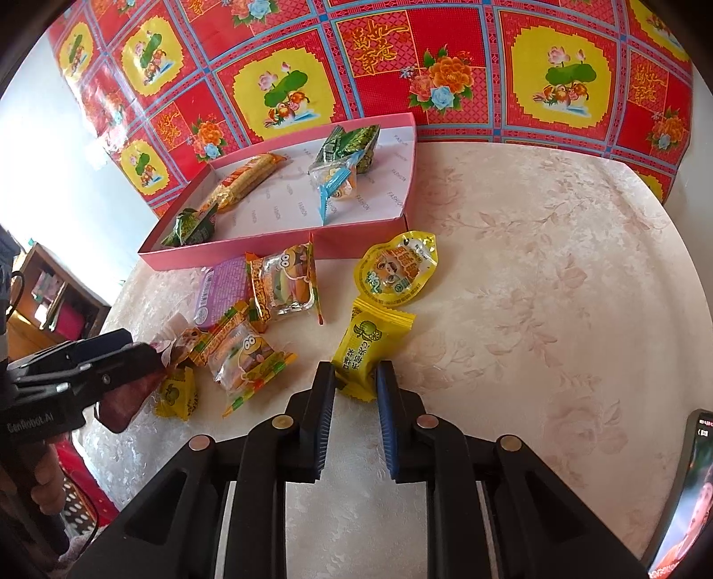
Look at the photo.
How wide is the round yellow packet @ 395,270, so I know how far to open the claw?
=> 0.046 m
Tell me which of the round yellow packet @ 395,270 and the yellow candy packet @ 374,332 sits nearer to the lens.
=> the yellow candy packet
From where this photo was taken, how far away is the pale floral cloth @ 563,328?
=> 0.115 m
